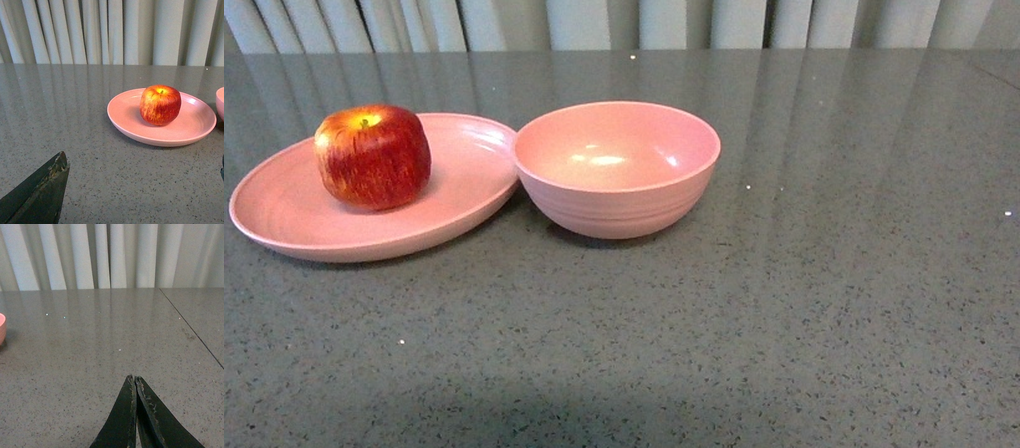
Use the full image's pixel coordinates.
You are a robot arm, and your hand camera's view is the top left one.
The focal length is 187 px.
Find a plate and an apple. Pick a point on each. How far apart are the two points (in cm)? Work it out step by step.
Plate: pixel (191, 126), depth ≈ 33.2 cm
Apple: pixel (160, 104), depth ≈ 29.5 cm
Difference across the image ≈ 7.3 cm
Depth difference = 33.2 − 29.5 = 3.7 cm
Straight-line distance = √(difference across the image² + depth difference²) = √(7.3² + 3.7²) = 8.2 cm
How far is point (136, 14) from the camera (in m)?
0.625
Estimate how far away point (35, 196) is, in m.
0.069
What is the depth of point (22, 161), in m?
0.257
